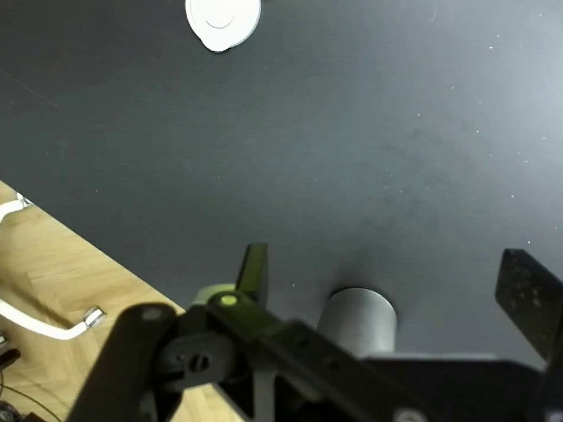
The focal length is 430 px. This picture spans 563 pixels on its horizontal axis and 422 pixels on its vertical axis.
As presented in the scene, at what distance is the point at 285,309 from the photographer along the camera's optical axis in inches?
22.44

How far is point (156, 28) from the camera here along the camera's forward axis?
1.707ft

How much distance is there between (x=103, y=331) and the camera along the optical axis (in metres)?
1.623

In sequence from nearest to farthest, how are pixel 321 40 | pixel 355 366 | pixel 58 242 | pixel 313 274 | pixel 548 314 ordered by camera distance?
pixel 355 366 → pixel 548 314 → pixel 321 40 → pixel 313 274 → pixel 58 242

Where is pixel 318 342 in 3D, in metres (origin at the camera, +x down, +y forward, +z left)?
(0.028, 0.091, -0.008)

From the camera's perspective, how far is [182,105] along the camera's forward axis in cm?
53.7

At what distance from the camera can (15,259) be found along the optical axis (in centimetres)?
165.2

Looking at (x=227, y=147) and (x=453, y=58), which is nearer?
(x=453, y=58)

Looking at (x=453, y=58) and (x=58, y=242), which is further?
(x=58, y=242)

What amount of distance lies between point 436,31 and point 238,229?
0.324 metres

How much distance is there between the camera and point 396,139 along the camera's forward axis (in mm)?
478

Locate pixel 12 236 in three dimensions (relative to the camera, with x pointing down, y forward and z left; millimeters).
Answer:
(94, 1628, 978)

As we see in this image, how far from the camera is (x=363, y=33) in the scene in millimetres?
461

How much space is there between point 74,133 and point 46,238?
117.0 centimetres

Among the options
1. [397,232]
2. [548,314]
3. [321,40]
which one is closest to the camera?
[548,314]

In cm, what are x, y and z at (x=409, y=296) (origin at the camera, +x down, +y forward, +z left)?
(10.6, 52.1, -15.8)

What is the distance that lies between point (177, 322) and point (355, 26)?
431 millimetres

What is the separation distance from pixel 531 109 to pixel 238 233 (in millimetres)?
364

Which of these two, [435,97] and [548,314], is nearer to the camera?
[548,314]

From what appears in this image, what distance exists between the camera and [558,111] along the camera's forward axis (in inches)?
16.88

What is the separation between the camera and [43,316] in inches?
66.20

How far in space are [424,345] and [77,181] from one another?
1.672ft

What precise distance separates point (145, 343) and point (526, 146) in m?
0.463
